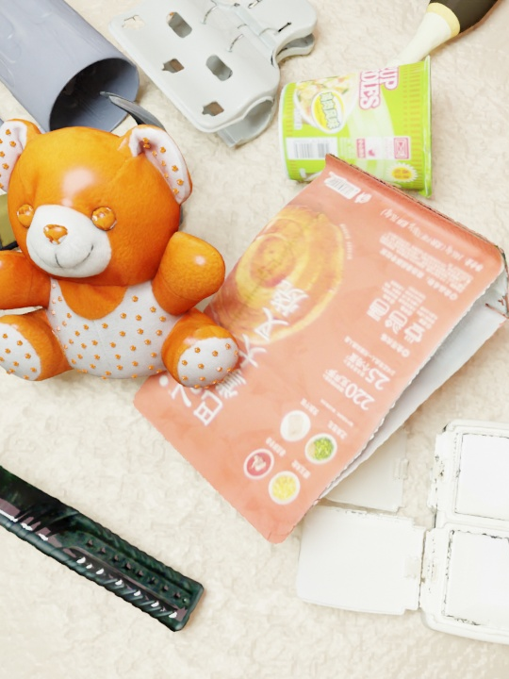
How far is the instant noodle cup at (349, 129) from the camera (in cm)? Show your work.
Opposite edges: (279, 127), (431, 127)
Real size ≈ 11.1 cm
Apparent size = 431 - 279 = 152 px
Focal length ≈ 860 px
Distance from the camera = focal length * real size / apparent size = 860 * 11.1 / 152 = 62.8 cm
